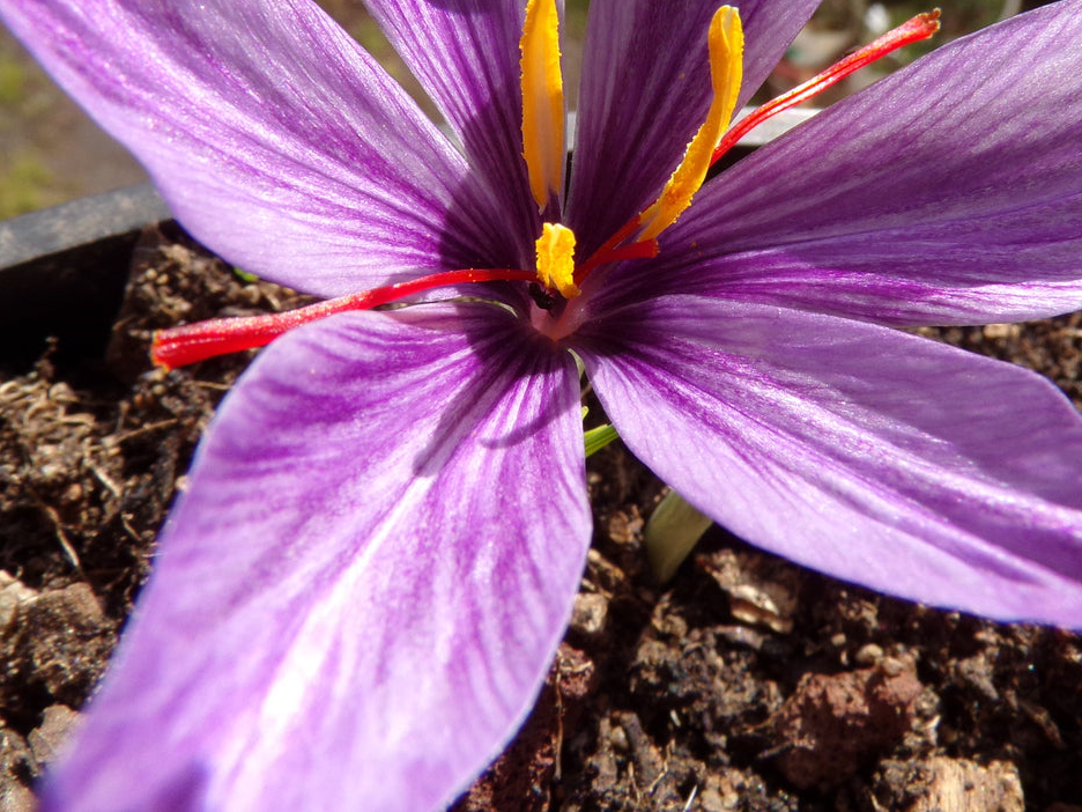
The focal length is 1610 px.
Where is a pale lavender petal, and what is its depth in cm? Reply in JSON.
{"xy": [917, 471], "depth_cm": 8.5}
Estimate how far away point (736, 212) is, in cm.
10.5
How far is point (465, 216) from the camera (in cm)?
10.7
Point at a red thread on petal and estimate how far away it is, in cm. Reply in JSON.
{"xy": [281, 324], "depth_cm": 8.9}
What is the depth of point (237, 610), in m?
0.07
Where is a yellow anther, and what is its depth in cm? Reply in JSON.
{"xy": [709, 128], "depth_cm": 9.7}
